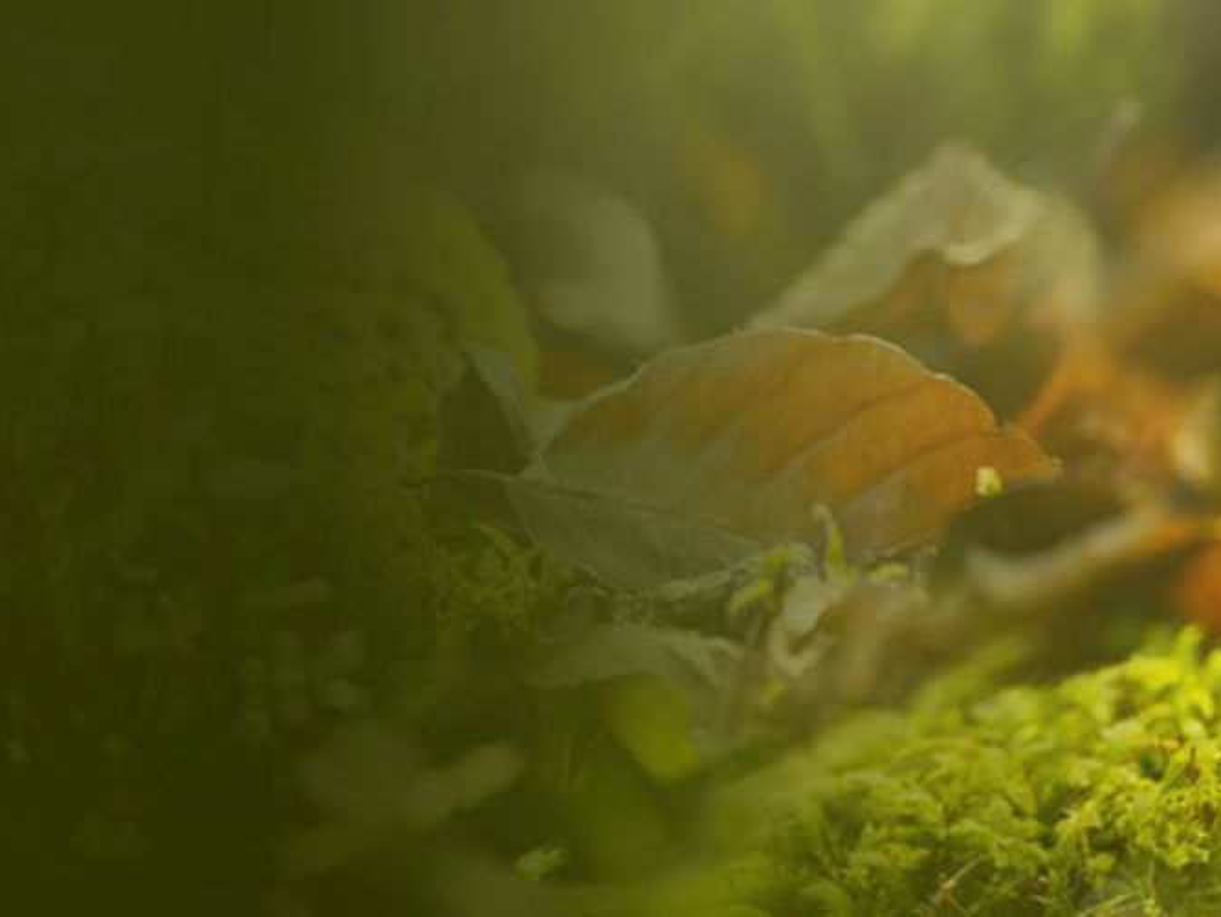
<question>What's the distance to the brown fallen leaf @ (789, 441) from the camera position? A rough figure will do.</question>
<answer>0.32 m.</answer>
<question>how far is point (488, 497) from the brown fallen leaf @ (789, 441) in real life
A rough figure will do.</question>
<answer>0.04 m.</answer>
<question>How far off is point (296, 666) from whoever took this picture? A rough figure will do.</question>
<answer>0.28 m.</answer>
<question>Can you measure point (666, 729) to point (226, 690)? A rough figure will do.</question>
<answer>0.05 m.</answer>
